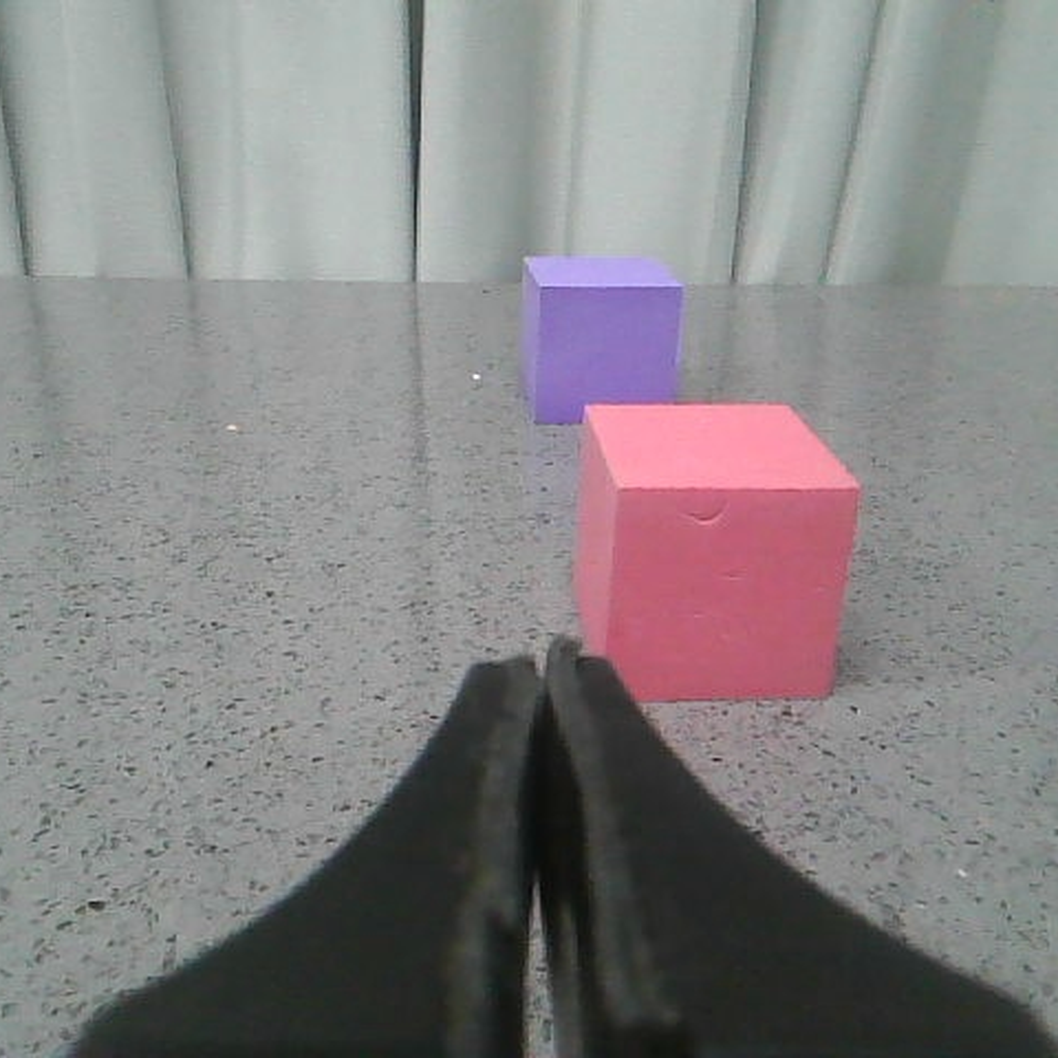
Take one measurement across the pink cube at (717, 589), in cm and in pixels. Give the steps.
True size: about 7.9 cm
Opposite edges: (717, 406), (717, 697)
Size in pixels = 697 - 406 = 291 px
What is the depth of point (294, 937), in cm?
6.7
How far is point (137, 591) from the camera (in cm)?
32.1
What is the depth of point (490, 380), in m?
0.520
